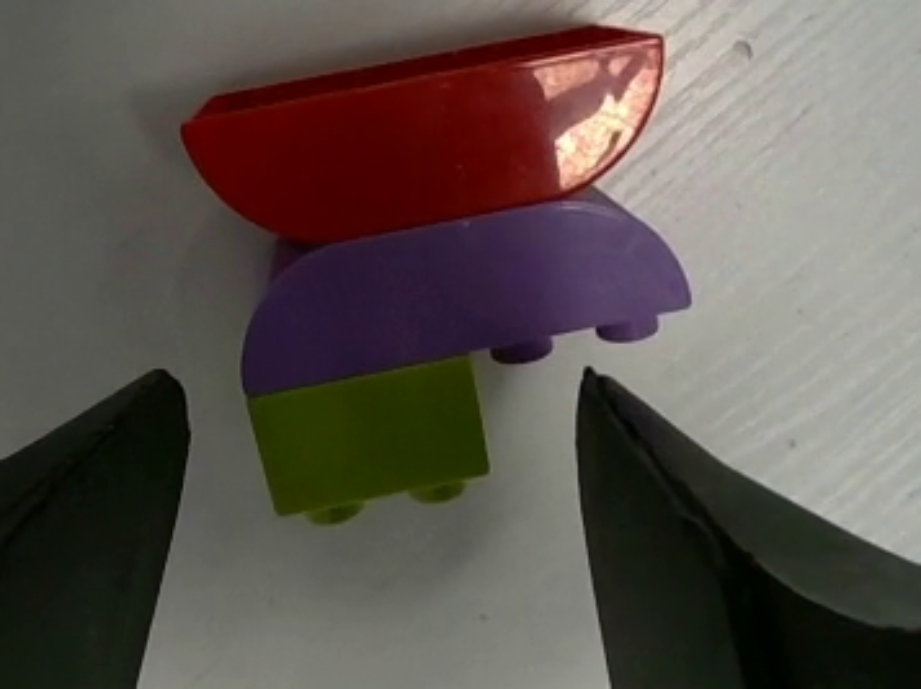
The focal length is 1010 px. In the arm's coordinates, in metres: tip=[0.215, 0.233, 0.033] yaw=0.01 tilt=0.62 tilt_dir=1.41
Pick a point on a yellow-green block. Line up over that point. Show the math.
Yellow-green block: pixel (349, 442)
Spot straight below the gripper: (378, 390)
Offset right in the image ~ -0.005 m
Offset up in the image ~ -0.005 m
Image right, in the arm's axes = (cos(yaw), sin(yaw)) = (cos(0.01), sin(0.01)) = (1.000, 0.010)
Image up, in the arm's axes = (-sin(yaw), cos(yaw)) = (-0.010, 1.000)
Move = offset right * image right + offset up * image up = -0.005 * (1.000, 0.010) + (-0.005) * (-0.010, 1.000) = (-0.005, -0.005) m
Goal = tip + move = (0.215, 0.233) + (-0.005, -0.005) = (0.210, 0.228) m
Distance to move = sqrt((-0.005)**2 + (-0.005)**2) = 0.007 m
Lined up before the move (within 0.02 m)? 0.007 < 0.02, so yes
